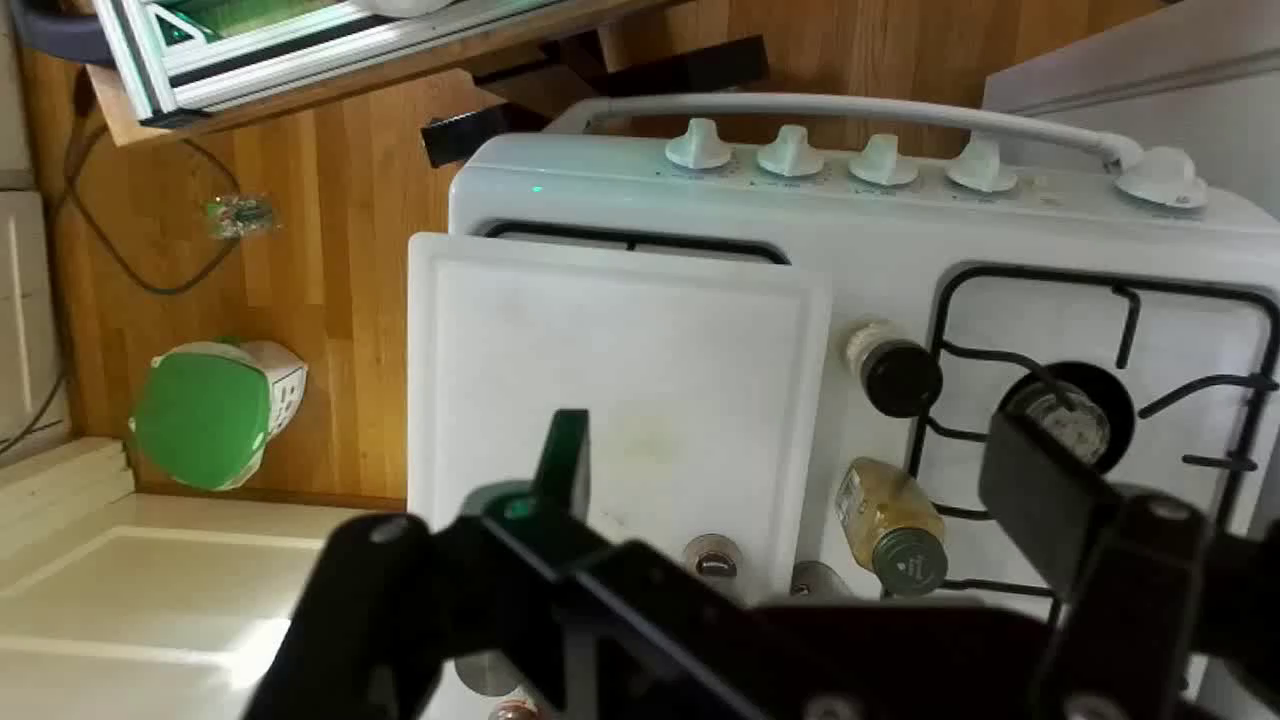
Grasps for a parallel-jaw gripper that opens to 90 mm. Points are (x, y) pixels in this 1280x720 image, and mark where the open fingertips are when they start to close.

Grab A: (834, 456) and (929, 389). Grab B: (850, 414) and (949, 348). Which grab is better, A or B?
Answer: B

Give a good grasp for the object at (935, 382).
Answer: [[854, 407], [926, 331]]

